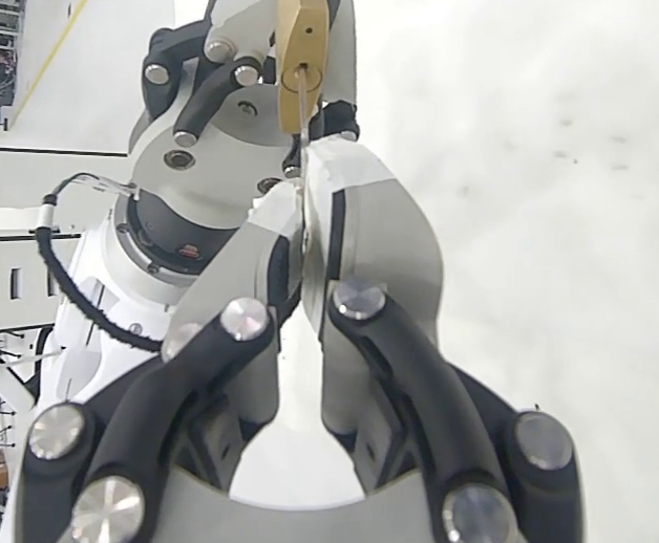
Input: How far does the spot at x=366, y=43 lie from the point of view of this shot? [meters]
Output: 0.363 meters.
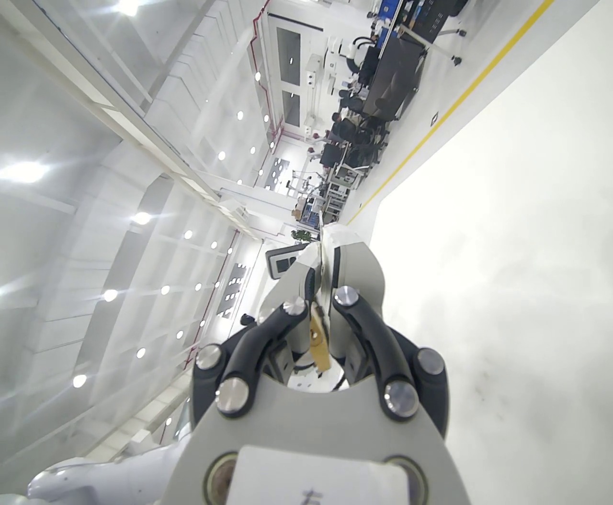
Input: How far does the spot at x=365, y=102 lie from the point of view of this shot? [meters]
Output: 3.948 meters.
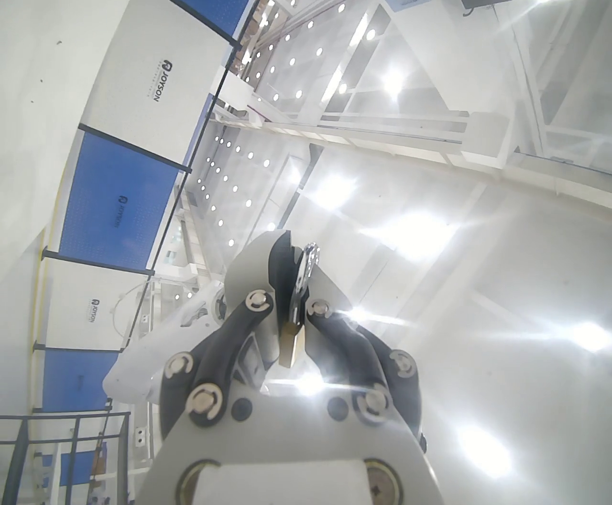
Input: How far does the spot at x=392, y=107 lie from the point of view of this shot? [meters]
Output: 5.182 meters.
